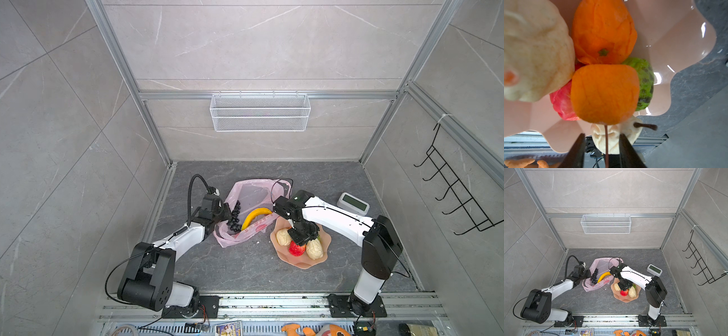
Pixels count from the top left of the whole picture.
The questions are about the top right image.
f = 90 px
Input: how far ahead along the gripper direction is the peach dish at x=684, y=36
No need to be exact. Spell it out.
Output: Five centimetres.
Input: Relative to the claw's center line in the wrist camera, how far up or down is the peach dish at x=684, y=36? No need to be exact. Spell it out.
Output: Eight centimetres up.
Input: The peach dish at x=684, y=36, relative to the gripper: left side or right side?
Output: Right.
